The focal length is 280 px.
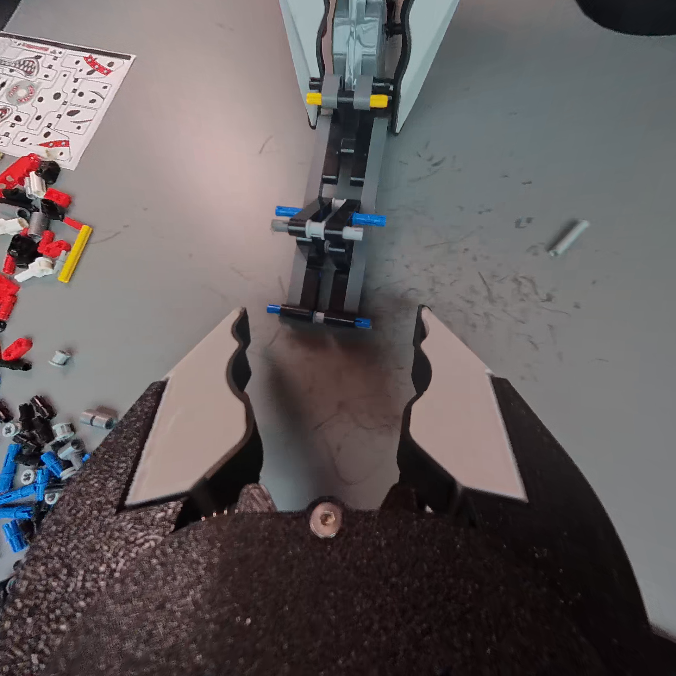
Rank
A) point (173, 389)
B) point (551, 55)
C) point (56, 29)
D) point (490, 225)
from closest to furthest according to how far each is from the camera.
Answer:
point (173, 389)
point (490, 225)
point (551, 55)
point (56, 29)

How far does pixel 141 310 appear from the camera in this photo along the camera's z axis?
6.80 inches

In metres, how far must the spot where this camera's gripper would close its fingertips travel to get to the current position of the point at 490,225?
0.102

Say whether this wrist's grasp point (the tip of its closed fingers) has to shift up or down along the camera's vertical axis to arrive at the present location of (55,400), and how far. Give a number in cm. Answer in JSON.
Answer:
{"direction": "down", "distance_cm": 5.1}

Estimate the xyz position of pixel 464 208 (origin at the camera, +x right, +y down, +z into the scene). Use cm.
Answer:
(7.5, -7.7, 16.8)

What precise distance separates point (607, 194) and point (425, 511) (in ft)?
0.656

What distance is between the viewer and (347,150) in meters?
0.160

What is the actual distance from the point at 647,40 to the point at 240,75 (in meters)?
0.270

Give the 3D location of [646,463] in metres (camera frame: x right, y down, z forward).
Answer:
(0.143, 0.058, 0.131)

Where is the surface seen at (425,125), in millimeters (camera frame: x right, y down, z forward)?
(56, -138, 183)

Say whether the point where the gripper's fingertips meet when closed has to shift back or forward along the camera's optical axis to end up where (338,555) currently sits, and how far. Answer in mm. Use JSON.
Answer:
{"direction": "back", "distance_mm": 105}

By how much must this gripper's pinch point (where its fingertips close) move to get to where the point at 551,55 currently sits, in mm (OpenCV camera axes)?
(140, -170, 33)

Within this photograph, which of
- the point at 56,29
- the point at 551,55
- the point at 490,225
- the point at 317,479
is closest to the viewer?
the point at 317,479

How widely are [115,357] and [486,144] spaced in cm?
26.0

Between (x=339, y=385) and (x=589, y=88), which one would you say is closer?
(x=339, y=385)

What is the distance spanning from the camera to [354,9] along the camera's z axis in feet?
0.430

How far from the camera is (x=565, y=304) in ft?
0.494

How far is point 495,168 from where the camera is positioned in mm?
172

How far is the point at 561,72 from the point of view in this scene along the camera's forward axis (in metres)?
0.182

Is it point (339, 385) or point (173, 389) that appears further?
point (339, 385)

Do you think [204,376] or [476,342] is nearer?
[204,376]

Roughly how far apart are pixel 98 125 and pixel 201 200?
0.360 feet

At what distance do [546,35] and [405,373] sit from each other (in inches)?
9.74

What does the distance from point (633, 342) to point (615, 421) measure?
4.1 cm

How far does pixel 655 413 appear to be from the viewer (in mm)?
135

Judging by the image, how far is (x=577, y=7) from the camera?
0.192 meters

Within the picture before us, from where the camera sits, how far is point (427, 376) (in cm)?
9.8
